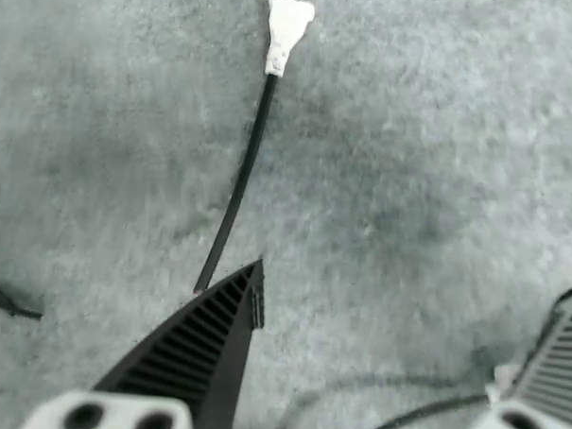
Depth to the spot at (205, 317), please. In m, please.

Depth: 0.11m.

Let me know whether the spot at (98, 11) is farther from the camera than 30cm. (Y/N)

N

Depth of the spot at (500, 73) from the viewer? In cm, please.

The spot at (500, 73) sits about 22cm away.

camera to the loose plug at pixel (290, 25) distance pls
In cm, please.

Depth: 22cm.

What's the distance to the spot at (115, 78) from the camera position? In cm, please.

24cm from the camera.

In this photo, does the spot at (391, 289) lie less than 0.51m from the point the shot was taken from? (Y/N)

Y

